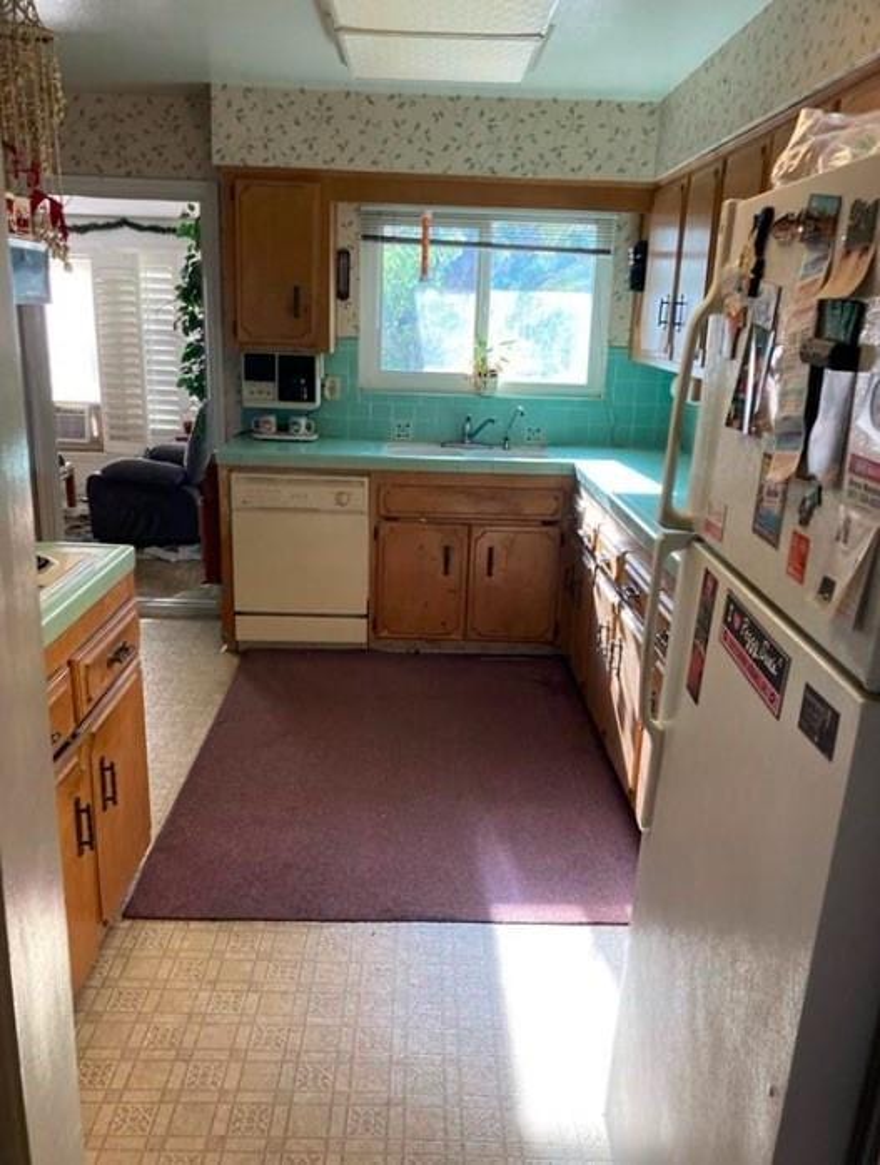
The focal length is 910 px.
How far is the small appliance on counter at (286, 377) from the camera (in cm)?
425.8
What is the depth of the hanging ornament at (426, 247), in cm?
423.6
